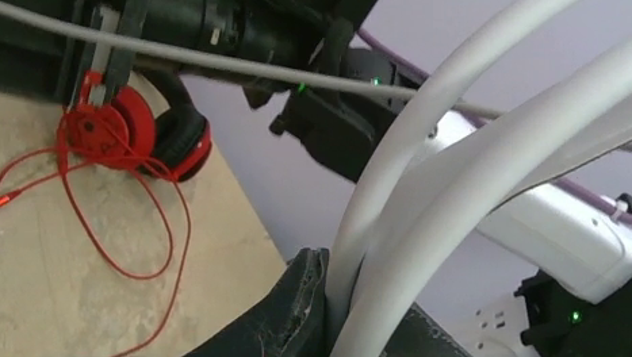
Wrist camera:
[request] Straight-line distance, the point at (228,286) to the point at (334,204)?
(A) 0.183 meters
(B) 0.106 meters
[reply] (A) 0.183 meters
[request] I want to know how far the point at (586,207) is from the camera.
(A) 0.245 meters
(B) 0.386 meters
[reply] (B) 0.386 meters
[request] Looking at this photo, is the point at (619,311) farther from the camera than the point at (228,286)?
(A) Yes
(B) No
[reply] (B) No
[request] depth check: the point at (420,77) beyond the point at (230,311)?
(A) Yes
(B) No
[reply] (B) No
[request] How far away does the point at (334,204) sit from the point where this was shot?
(A) 2.201 meters
(B) 1.328 meters
(C) 3.648 meters
(D) 0.801 meters
[reply] (D) 0.801 meters
[request] what depth is the point at (291,31) at
(A) 0.665 meters
(B) 0.330 meters
(C) 0.164 meters
(D) 0.081 meters
[reply] (B) 0.330 meters
